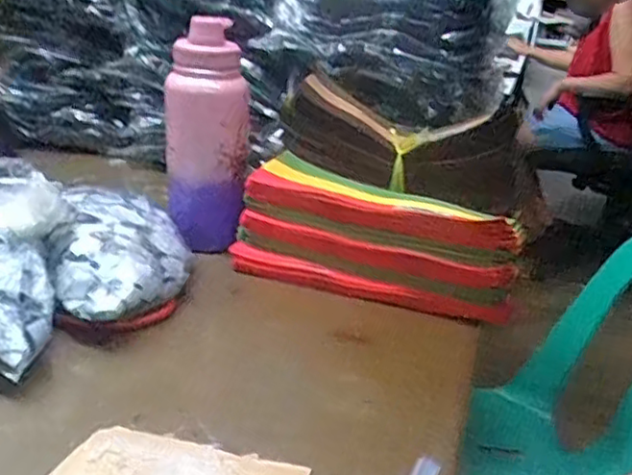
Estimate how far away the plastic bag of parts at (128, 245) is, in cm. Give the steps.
Endpoints: (47, 253), (192, 253)
Physical size ~ 14.2 cm
Size in pixels = 192 - 47 = 145 px
Focal length ~ 650 px
Depth = focal length * physical size / size in pixels = 650 * 14.2 / 145 = 63.7 cm
